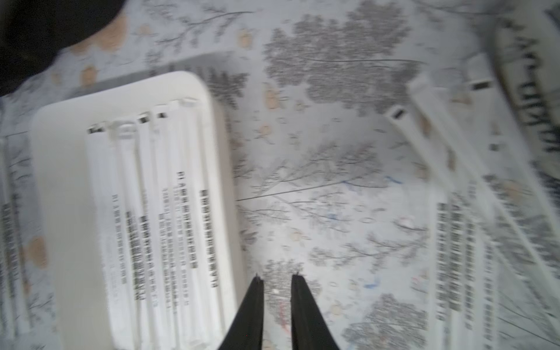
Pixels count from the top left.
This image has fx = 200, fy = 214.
Q: how far do the fingers have to go forward to get to the storage box seen at 197,81
Roughly is fine. Don't use digits.
A: One hundred two millimetres.
Q: What's the spacing between the jaw tips and the loose straws seen at 454,242? Roughly is fine. Don't use digits.
A: One hundred fifty-four millimetres.
Q: up or down in the cam view to aim at the storage box seen at 197,81
A: Up.
Q: How far does the storage box seen at 197,81 sit to either side of the jaws? Roughly is fine. Don't use digits.
A: Left by sixty-three millimetres.
